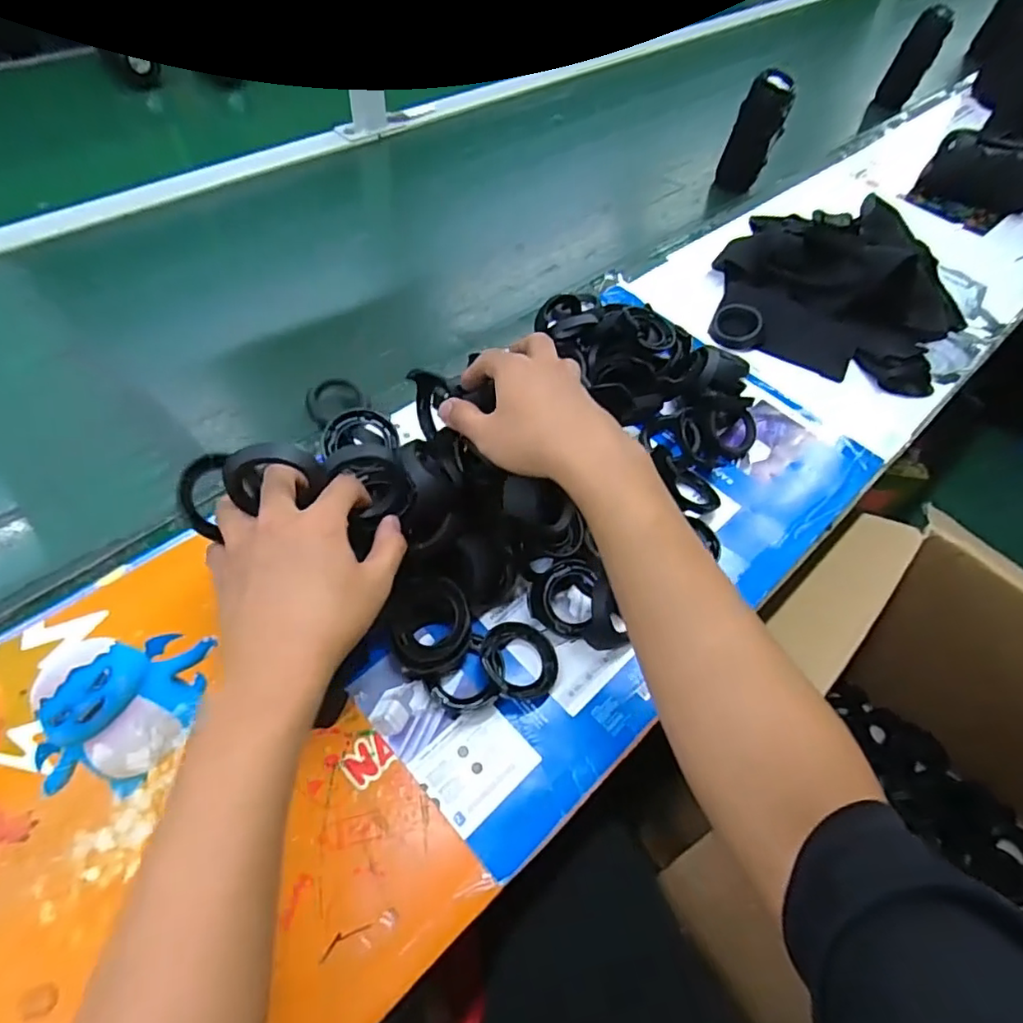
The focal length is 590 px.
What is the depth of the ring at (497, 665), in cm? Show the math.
Edges: (480, 660), (557, 660)
True size ~ 6.0 cm
Size in the image = 557 - 480 = 77 px
Distance = focal length * true size / size in the image = 590 * 6.0 / 77 = 46.0 cm
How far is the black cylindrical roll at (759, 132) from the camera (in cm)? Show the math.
Edges: (779, 69), (731, 195)
True size ~ 20.6 cm
Size in the image = sqrt((779 - 731)**2 + (195 - 69)**2) = 135 px
Distance = focal length * true size / size in the image = 590 * 20.6 / 135 = 90.0 cm
